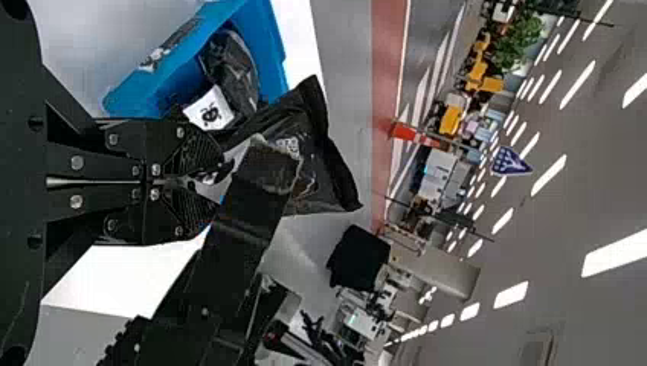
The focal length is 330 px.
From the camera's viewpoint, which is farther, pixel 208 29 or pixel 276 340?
pixel 276 340

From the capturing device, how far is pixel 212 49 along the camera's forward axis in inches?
15.74

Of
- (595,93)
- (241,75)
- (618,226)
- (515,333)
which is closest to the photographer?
(241,75)

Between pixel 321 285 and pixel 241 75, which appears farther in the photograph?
pixel 321 285

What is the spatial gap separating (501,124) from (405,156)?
491.1 centimetres

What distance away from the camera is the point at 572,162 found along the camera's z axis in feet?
15.587

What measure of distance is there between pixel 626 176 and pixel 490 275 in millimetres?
3148

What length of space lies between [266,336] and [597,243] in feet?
11.340

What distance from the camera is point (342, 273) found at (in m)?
4.605

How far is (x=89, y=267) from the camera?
404 mm

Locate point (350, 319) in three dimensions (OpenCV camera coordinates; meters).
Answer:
(0.485, 2.550, 6.087)

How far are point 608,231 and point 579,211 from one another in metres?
0.753

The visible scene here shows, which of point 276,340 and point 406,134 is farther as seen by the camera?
point 406,134

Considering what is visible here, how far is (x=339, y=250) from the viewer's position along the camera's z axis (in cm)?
469.7

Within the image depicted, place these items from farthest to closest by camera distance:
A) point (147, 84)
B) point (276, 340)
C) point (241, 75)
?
point (276, 340) > point (241, 75) > point (147, 84)

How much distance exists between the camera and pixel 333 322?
6.342 meters

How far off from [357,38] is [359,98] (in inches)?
27.54

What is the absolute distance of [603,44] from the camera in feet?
18.093

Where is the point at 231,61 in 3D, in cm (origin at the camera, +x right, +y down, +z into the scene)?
(-11.5, -15.0, 40.9)

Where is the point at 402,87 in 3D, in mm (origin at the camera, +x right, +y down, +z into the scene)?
(1095, -1323, 4624)

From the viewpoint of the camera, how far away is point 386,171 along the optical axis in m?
5.892

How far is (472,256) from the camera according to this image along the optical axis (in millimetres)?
7499

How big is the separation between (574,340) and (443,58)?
16.916 feet
